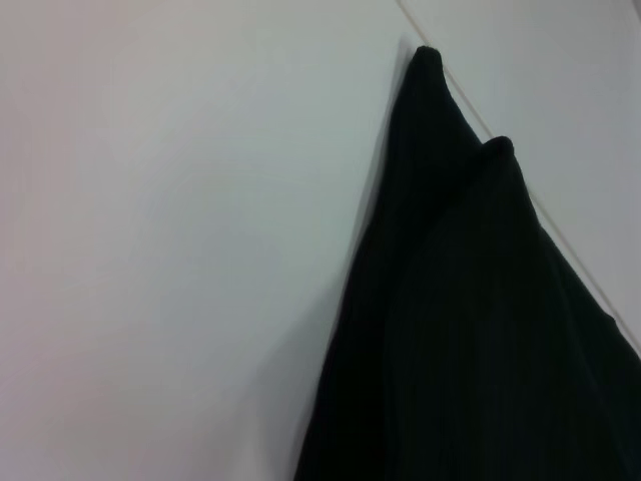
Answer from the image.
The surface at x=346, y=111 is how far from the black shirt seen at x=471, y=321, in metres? Measured point to point, the black shirt seen at x=471, y=321 and the surface at x=346, y=111 are 0.103 metres apart.
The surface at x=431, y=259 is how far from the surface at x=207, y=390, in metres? Measured point to point, the surface at x=207, y=390 and the surface at x=431, y=259 are 0.124 metres apart.
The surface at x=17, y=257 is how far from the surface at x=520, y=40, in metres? Measured point to point, the surface at x=520, y=40 and the surface at x=17, y=257 are 0.379 metres apart.
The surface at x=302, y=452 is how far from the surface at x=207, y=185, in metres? Measured point to point, the surface at x=207, y=185 and the surface at x=302, y=452 are 0.081 metres apart.
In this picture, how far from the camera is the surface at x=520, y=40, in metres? Looking through the camera, the surface at x=520, y=40 is about 0.418 metres away.
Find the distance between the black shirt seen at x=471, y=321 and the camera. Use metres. From the lens, the black shirt seen at x=471, y=321 is about 0.261 metres away.
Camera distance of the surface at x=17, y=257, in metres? The scene depth at the surface at x=17, y=257 is 0.131 metres.
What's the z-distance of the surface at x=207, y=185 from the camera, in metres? Along the camera's viewing axis, the surface at x=207, y=185 is 0.176 metres out.
